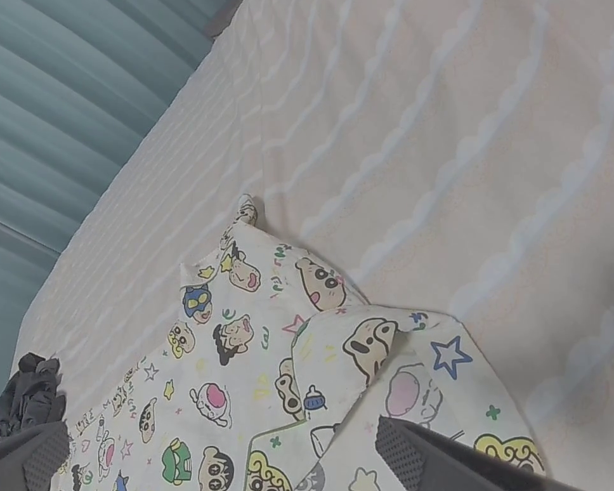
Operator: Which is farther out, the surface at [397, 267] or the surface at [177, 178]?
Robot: The surface at [177, 178].
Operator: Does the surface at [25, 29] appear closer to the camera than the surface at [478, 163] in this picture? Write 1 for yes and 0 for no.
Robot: 0
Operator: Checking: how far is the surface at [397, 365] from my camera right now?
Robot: 8.3 inches.
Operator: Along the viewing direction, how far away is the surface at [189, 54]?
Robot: 52.4 inches.
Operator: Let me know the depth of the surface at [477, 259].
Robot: 8.7 inches.
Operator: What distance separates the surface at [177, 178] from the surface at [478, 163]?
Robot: 22.3 inches.
